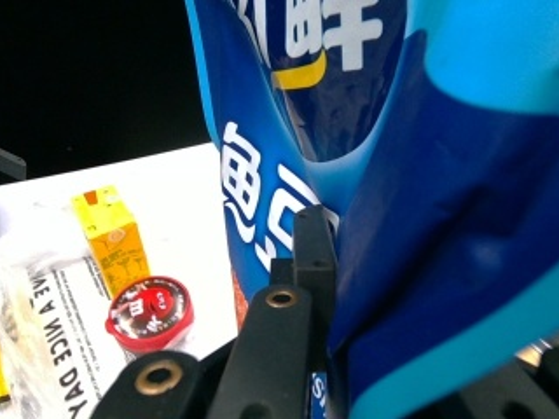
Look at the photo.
Of the point at <23, 295> and the point at <128, 60>, the one in front from the camera's view is the point at <23, 295>.
Looking through the camera, the point at <81, 63> is about 983 millimetres away.
Out of the point at <184, 74> and the point at <152, 252>, the one further from the camera is the point at <184, 74>.
The camera is separated from the point at <37, 65> by 981 millimetres.
From where the picture was taken, the point at <65, 49> is about 954 millimetres away.
